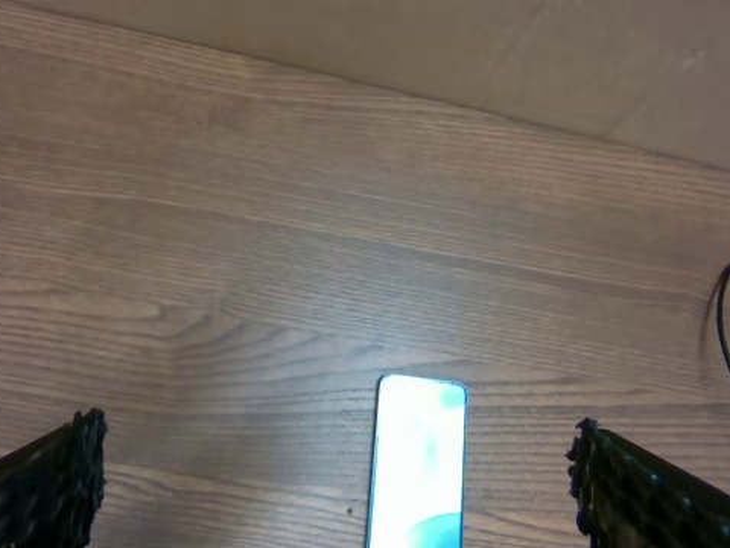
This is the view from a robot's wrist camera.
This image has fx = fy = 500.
In the real scene, the spot at (298, 73) and the spot at (98, 149) are separated by twenty centimetres, point to point.
The spot at (298, 73) appears at a camera distance of forty-eight centimetres.
The picture puts the spot at (209, 500) at a depth of thirty-six centimetres.
